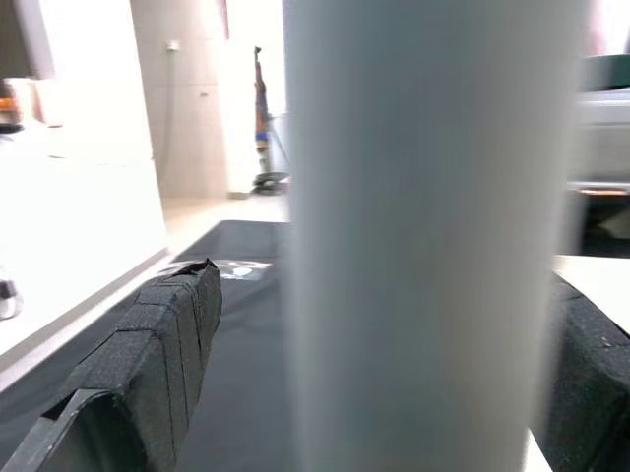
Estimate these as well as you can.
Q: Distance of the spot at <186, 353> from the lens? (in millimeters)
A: 76
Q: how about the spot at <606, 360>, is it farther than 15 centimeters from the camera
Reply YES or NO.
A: NO
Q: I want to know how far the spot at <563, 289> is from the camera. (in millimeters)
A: 70
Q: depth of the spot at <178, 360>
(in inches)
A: 2.9
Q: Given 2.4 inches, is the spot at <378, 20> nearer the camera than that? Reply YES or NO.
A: YES
